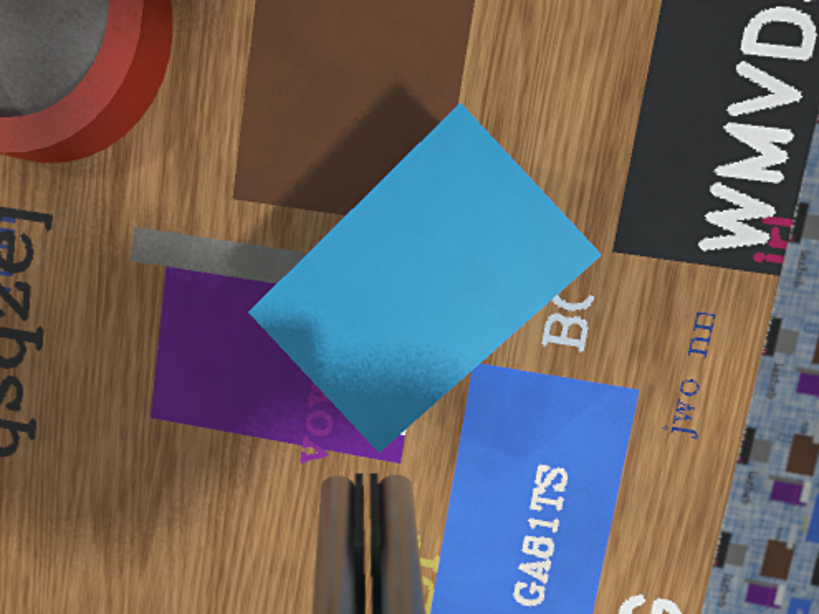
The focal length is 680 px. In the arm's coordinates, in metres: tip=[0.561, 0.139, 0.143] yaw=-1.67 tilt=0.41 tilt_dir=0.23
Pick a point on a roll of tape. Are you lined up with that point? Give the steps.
Roll of tape: at (52, 133)
Going straight down, the gripper lands at: (400, 430)
Error right in the image ~ -0.122 m
Error up in the image ~ 0.093 m
Image right, in the arm's axes = (cos(yaw), sin(yaw)) = (cos(-1.67), sin(-1.67)) = (-0.099, -0.995)
Image up, in the arm's axes = (-sin(yaw), cos(yaw)) = (0.995, -0.099)
Move = error right * image right + error up * image up = -0.122 * (-0.099, -0.995) + 0.093 * (0.995, -0.099) = (0.105, 0.112) m
Target = tip + move = (0.561, 0.139) + (0.105, 0.112) = (0.666, 0.251) m
Length of the move = sqrt(0.105**2 + 0.112**2) = 0.154 m
Lined up (within 0.02 m)? 0.154 >= 0.02, so no
